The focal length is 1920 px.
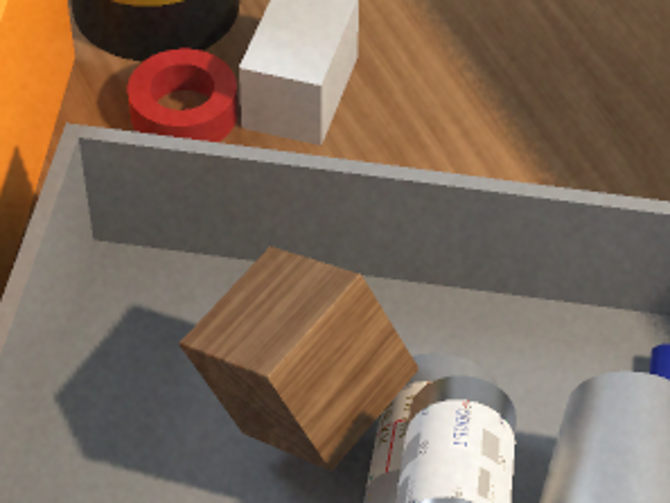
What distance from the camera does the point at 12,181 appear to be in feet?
2.967

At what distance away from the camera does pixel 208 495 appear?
838mm

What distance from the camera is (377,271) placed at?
910mm

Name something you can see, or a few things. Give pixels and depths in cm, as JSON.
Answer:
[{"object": "cube", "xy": [301, 355], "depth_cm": 77.5}, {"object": "cup", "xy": [626, 501], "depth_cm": 74.3}, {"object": "block", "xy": [298, 62], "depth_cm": 94.7}]

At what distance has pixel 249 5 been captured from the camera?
1034 millimetres

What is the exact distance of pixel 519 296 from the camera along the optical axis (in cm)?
90.6

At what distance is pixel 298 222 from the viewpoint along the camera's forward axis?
2.925 feet
